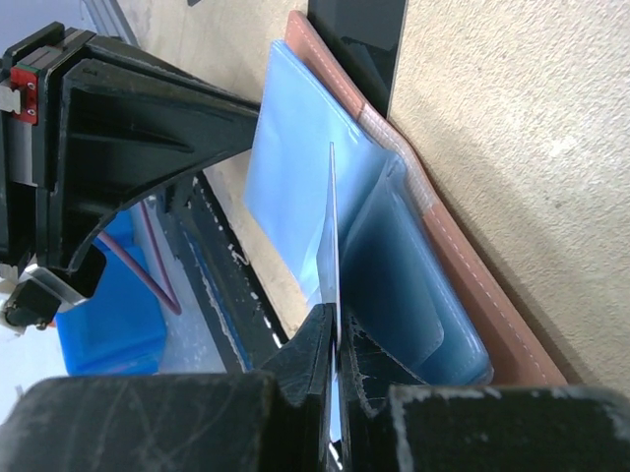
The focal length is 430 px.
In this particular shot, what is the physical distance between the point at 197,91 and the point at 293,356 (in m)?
0.143

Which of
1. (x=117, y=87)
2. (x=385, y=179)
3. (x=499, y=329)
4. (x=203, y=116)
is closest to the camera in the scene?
(x=499, y=329)

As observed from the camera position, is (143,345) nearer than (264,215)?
No

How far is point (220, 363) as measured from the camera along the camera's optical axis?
1.177 ft

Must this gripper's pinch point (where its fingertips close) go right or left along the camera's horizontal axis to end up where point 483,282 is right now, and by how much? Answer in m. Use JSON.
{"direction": "right", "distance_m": 0.038}

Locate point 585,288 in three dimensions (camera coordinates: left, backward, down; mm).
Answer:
(-62, -93, 12)

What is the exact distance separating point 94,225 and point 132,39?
29.9cm

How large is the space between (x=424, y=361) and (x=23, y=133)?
16.7 centimetres

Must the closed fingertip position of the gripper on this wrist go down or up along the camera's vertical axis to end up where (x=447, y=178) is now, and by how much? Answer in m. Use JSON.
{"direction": "up", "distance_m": 0.045}

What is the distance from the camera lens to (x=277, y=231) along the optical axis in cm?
18.6

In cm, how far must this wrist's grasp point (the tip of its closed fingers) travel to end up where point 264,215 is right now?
6.5

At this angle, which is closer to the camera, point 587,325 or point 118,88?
point 587,325

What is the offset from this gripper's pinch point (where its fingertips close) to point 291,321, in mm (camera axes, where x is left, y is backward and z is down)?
(20, -90, 19)

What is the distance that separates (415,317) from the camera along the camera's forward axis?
129mm

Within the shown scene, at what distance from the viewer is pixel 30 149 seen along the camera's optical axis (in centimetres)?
17.2

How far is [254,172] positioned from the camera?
19.0 cm

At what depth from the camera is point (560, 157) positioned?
0.092m

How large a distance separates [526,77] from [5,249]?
20.8 centimetres

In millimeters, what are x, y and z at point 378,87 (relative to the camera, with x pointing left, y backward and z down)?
(-21, -138, -48)

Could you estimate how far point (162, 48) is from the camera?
342 mm

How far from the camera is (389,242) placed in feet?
0.444

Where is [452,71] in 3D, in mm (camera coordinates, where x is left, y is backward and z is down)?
(-37, -113, -44)

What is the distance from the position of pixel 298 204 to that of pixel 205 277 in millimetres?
203

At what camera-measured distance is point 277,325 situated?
0.836 ft

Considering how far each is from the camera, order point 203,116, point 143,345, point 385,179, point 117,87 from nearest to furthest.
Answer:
1. point 385,179
2. point 117,87
3. point 203,116
4. point 143,345

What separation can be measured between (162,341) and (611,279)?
1.821ft

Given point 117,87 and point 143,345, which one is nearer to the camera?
point 117,87
